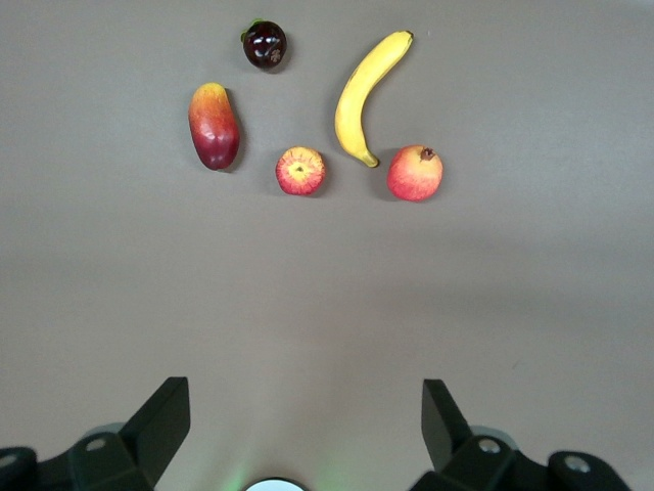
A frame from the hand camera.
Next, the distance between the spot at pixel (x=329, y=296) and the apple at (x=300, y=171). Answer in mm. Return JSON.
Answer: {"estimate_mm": 214}
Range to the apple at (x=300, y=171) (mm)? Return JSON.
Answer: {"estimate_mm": 548}
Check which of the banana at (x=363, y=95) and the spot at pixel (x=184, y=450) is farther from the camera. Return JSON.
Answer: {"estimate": "spot at pixel (x=184, y=450)"}
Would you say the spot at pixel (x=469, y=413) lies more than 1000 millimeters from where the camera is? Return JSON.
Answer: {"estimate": false}
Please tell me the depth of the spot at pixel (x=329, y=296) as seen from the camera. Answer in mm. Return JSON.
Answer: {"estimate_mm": 650}
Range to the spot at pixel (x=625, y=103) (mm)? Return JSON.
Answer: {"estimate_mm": 576}
